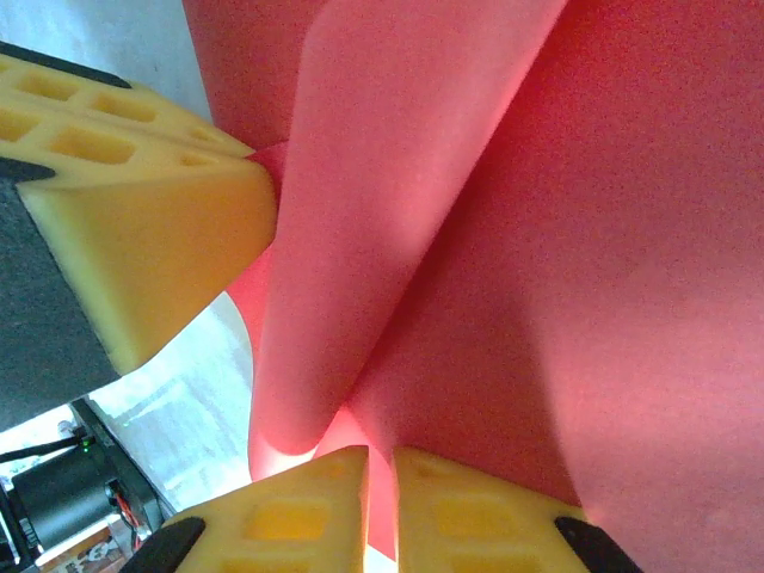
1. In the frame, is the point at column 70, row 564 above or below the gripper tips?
below
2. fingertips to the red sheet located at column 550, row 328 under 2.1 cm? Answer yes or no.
no
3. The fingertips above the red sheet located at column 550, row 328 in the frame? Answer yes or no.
no
